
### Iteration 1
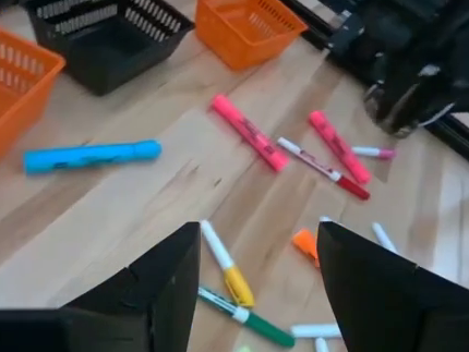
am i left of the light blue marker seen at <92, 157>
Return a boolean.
False
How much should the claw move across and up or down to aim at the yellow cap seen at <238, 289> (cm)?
Just 0.4 cm left and 13.8 cm down.

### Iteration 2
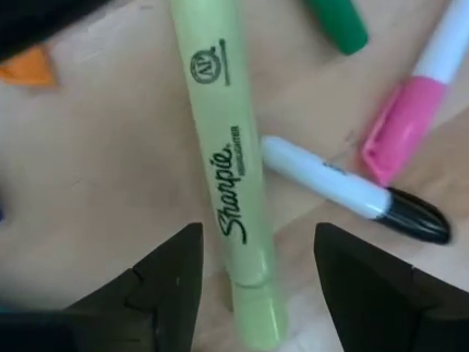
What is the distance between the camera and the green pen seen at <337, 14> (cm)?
Looks like 10.3 cm.
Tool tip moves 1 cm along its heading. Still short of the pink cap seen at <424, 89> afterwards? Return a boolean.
True

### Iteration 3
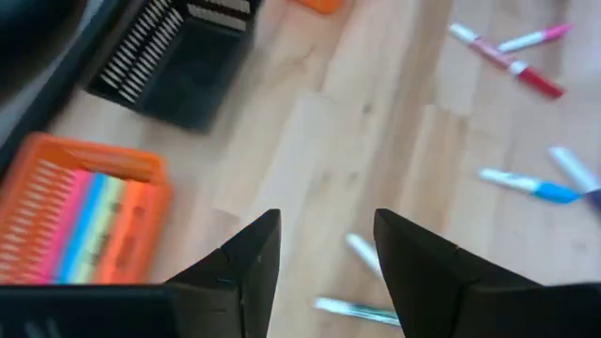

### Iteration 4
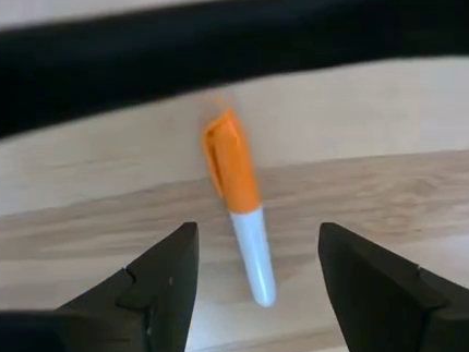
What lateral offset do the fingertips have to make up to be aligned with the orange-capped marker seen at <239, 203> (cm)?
My estimate is 0.7 cm left.

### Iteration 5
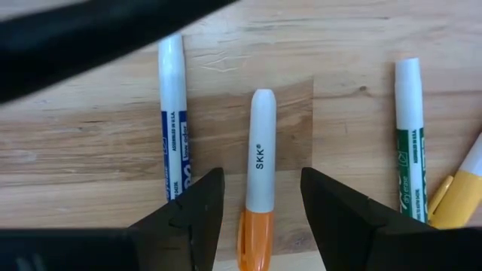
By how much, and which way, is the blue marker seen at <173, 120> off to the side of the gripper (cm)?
Maybe 3.6 cm left.
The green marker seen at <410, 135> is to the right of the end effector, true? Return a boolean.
True
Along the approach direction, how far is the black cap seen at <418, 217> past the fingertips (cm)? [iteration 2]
Roughly 2.0 cm ahead of the tips.
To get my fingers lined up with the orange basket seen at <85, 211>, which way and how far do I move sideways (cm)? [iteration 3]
About 19.8 cm left, I think.
